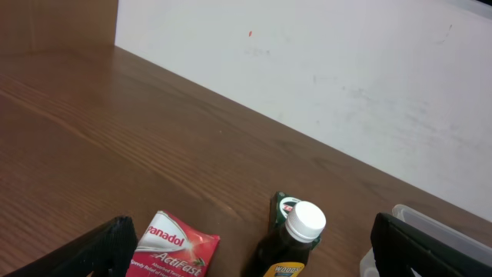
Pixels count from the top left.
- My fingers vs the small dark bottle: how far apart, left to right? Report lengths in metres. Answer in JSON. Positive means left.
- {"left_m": -0.029}
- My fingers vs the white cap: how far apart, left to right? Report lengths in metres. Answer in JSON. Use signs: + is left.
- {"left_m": -0.048}
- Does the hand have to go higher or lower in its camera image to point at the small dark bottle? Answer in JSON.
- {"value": "down"}
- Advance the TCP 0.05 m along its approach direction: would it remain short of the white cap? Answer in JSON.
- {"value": true}
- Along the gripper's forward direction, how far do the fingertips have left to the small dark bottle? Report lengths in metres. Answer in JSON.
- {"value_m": 0.078}
